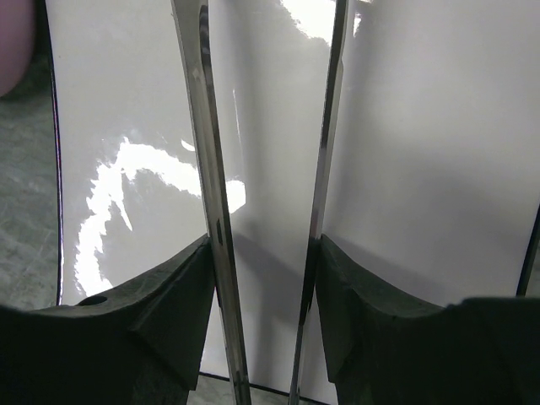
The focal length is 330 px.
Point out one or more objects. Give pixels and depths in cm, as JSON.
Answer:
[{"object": "white rectangular plate", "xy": [422, 126], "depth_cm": 13.0}]

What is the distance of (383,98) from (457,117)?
0.029 meters

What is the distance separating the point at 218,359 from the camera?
0.167m

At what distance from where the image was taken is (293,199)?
0.482 feet

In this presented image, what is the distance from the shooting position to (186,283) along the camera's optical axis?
0.100 m

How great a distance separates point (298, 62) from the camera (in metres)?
0.136

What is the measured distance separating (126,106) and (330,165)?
0.097m

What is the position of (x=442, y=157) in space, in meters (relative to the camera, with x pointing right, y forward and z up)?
(0.066, 0.130, 0.017)

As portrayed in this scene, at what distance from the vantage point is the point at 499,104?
0.122m

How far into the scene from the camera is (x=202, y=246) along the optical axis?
0.126 meters

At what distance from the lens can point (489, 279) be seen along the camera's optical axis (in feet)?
0.438

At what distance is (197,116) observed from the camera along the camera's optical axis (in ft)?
0.427

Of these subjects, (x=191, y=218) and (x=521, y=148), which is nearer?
(x=521, y=148)

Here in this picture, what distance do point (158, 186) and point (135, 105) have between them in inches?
1.51

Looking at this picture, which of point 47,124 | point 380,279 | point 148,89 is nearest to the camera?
point 380,279

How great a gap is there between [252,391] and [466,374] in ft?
0.591

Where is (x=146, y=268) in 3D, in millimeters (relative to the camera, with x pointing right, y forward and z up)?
(-65, 166, -34)

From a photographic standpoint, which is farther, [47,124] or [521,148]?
[47,124]
